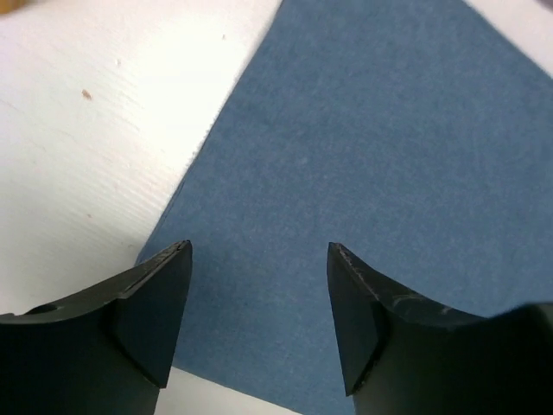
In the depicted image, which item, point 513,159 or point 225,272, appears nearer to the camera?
point 225,272

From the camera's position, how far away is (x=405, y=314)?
7.2 centimetres

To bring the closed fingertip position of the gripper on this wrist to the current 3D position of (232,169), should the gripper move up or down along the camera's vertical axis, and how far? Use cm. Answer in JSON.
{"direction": "up", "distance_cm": 4.7}

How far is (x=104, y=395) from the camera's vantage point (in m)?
0.078

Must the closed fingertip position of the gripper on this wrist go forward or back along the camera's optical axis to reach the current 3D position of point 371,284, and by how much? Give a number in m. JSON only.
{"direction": "back", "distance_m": 0.055}

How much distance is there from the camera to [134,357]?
0.091 meters

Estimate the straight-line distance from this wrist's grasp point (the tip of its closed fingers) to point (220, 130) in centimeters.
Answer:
12.5

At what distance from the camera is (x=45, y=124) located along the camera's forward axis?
0.216 meters

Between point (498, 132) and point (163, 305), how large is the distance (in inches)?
13.22

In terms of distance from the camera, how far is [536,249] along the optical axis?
1.107ft

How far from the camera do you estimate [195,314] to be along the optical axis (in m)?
0.252

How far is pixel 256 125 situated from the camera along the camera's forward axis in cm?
25.1

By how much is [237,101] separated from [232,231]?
0.311ft

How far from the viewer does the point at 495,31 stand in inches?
11.91

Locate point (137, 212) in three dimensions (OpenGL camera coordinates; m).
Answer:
(-0.092, -0.001, -0.236)

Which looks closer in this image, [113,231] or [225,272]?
[113,231]

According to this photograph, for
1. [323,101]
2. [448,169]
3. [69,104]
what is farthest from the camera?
[448,169]

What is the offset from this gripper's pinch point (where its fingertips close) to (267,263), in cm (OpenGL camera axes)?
(0.3, -2.4, -11.4)

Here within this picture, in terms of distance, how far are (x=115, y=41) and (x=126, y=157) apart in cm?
7.7

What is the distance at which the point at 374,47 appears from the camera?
271 millimetres

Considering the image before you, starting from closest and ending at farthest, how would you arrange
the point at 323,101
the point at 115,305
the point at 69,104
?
the point at 115,305
the point at 69,104
the point at 323,101

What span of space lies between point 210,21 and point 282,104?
0.076 m

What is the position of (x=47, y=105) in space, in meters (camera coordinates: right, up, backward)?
(-0.143, 0.067, -0.216)

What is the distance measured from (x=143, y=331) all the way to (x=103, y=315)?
0.079ft

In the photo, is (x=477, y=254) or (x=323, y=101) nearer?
(x=323, y=101)

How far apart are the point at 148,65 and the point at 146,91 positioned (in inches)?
0.69

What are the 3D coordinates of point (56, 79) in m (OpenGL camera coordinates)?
(-0.137, 0.085, -0.216)
